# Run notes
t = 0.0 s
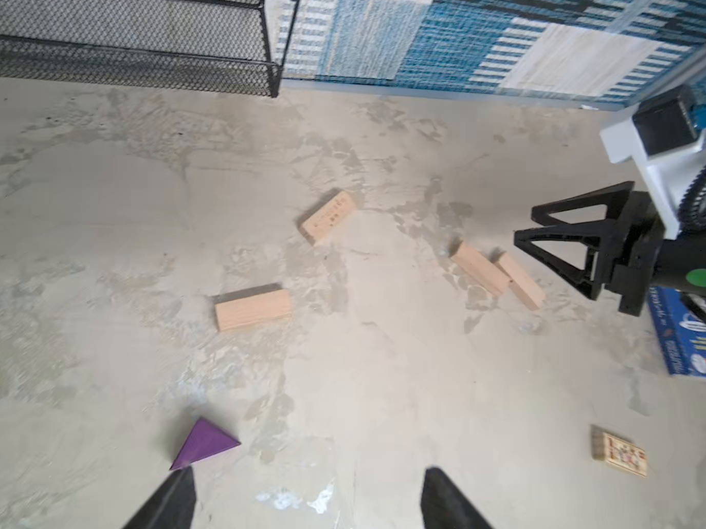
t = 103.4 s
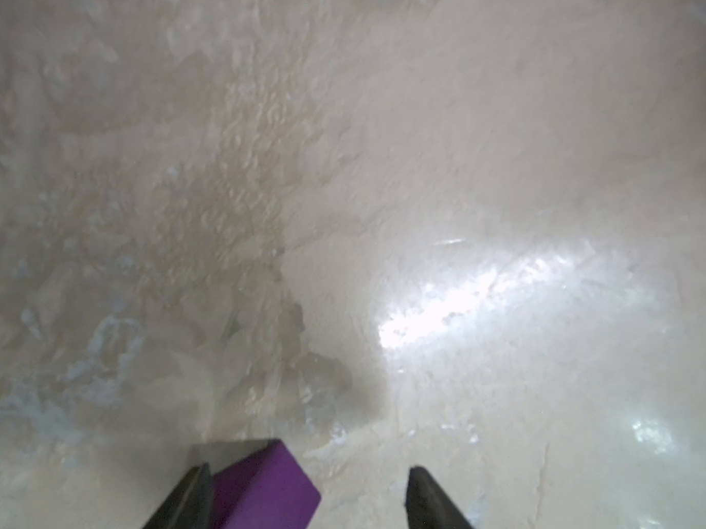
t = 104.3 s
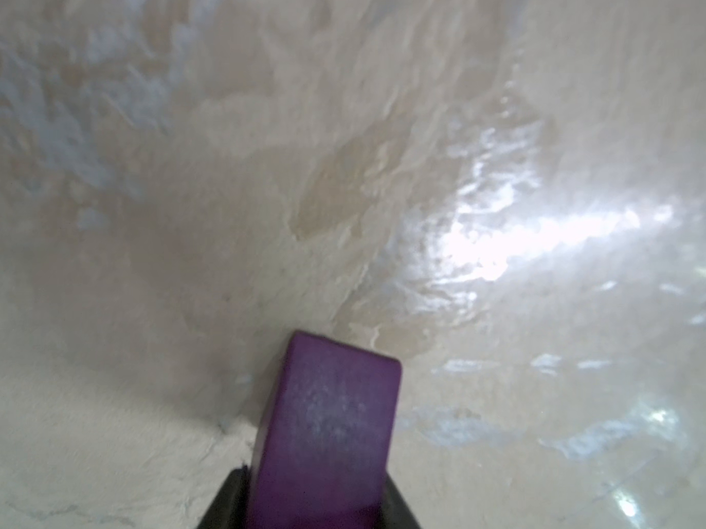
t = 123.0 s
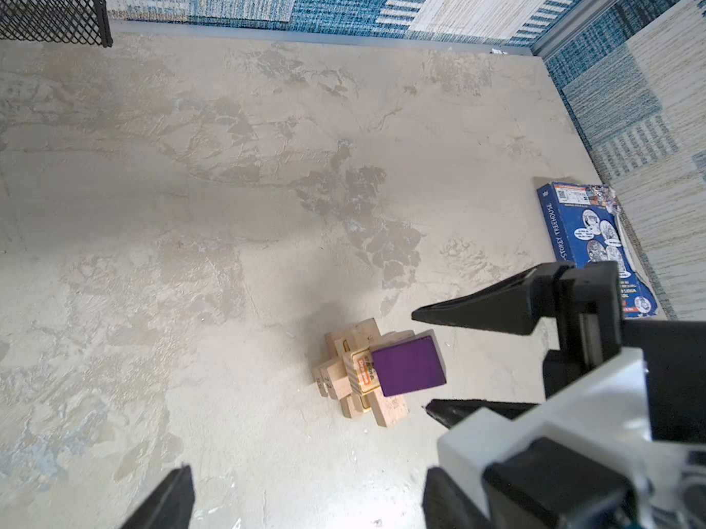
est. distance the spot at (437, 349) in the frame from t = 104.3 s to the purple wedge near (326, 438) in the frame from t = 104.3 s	3.3 cm
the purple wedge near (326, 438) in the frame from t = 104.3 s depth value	7.7 cm
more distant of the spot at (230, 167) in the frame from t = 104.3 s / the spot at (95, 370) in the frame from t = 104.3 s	the spot at (95, 370) in the frame from t = 104.3 s
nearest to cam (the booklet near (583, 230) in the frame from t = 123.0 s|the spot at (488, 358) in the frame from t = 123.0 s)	the spot at (488, 358) in the frame from t = 123.0 s
